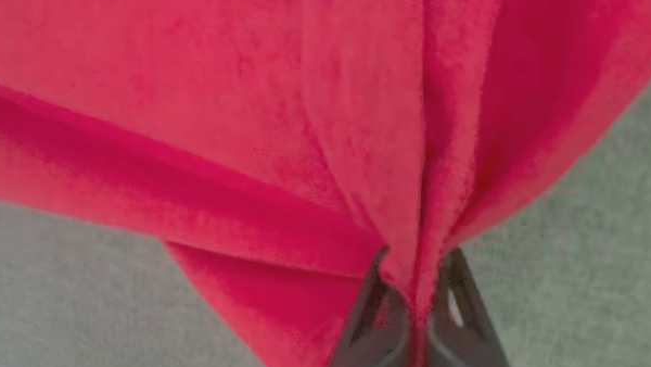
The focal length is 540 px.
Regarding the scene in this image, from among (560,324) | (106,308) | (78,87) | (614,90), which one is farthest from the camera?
(106,308)

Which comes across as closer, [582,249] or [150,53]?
[582,249]

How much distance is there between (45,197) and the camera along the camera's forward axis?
15.6cm

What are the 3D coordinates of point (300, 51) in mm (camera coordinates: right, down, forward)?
(-5, -29, 118)

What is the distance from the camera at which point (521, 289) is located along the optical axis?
12.0 centimetres

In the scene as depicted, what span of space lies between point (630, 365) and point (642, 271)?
0.079 feet

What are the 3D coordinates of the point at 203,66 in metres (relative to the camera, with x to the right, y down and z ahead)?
(-0.028, -0.028, 0.131)

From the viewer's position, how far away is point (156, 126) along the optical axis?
14.3 centimetres

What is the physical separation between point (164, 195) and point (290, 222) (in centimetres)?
3.4

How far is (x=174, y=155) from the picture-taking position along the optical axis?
0.469 ft

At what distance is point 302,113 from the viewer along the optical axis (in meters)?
0.12

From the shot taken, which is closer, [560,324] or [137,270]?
[560,324]

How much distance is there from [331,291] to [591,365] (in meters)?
0.06

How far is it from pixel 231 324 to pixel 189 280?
0.02m

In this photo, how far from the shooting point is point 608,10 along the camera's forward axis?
0.09 m

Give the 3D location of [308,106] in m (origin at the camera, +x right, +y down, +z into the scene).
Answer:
(-0.003, -0.017, 0.119)

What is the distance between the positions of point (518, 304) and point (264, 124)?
0.240 ft

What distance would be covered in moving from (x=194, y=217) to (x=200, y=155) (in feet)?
0.05

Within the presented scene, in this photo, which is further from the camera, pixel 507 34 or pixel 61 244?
pixel 61 244

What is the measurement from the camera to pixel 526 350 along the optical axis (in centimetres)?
12.5

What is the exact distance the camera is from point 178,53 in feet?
0.44

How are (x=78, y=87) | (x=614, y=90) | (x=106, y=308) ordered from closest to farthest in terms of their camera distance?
1. (x=614, y=90)
2. (x=78, y=87)
3. (x=106, y=308)

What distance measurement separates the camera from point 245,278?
140 mm
